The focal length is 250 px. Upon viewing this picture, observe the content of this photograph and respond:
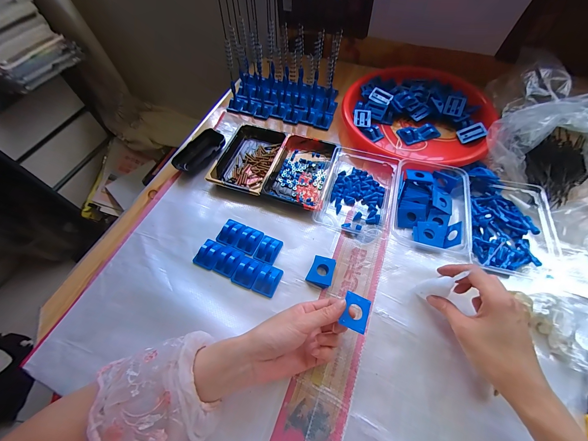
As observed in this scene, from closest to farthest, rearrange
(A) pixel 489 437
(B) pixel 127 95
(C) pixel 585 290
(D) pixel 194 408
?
(D) pixel 194 408 < (A) pixel 489 437 < (C) pixel 585 290 < (B) pixel 127 95

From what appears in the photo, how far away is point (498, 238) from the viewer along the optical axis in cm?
40.1

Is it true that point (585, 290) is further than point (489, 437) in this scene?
Yes

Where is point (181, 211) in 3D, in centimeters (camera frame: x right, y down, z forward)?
(-20.0, -1.7, 44.9)

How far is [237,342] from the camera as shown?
0.277 meters

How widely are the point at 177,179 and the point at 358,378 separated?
1.454ft

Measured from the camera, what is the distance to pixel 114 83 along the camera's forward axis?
1018mm

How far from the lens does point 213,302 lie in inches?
14.42

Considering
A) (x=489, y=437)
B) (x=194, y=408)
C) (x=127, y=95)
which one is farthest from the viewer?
(x=127, y=95)

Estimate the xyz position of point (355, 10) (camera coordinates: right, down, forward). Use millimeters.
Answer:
(144, -495, 596)

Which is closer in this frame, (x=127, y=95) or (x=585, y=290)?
(x=585, y=290)

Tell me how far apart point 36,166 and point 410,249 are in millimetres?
1248

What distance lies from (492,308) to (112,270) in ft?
1.670

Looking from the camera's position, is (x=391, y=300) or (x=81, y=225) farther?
(x=81, y=225)

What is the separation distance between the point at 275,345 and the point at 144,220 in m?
0.327

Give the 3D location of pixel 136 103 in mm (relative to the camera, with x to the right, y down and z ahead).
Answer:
(-656, -488, 1054)

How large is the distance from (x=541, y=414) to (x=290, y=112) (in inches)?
22.88

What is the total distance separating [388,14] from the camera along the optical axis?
596 millimetres

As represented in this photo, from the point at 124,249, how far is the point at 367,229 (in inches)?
15.80

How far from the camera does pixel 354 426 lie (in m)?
0.289

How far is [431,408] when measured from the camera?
29.5 centimetres

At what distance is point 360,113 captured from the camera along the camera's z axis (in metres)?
0.546

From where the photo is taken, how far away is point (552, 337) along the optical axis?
323mm
